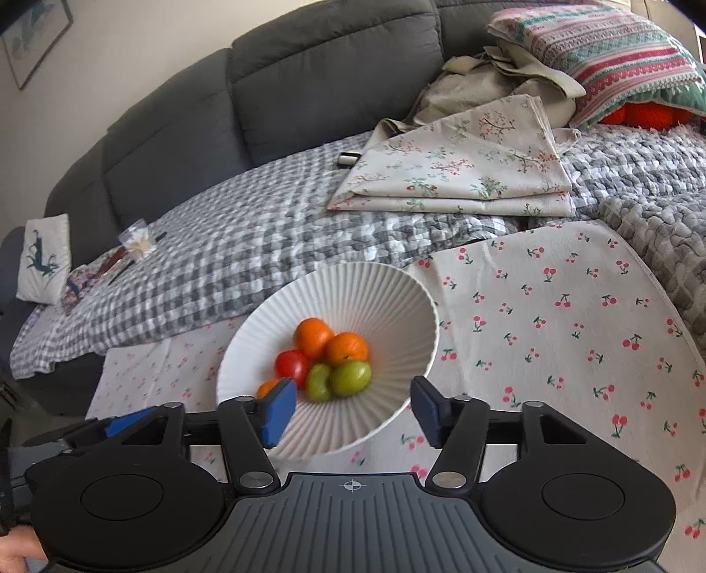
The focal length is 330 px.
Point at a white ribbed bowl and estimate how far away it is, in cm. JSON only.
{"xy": [376, 301], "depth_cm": 32.3}
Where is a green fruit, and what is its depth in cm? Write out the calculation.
Position in the image: (351, 377)
Endpoints: (331, 387), (370, 367)
Size in the image = sqrt((370 - 331)^2 + (387 - 367)^2) = 44 px
Physical size: about 3.7 cm
Depth = focal length * physical size / size in the image = 330 * 3.7 / 44 = 27.8 cm
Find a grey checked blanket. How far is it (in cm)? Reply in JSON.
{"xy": [260, 229], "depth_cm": 46.2}
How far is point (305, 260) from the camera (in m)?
0.402
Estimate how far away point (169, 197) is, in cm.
87.4
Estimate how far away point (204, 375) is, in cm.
37.3
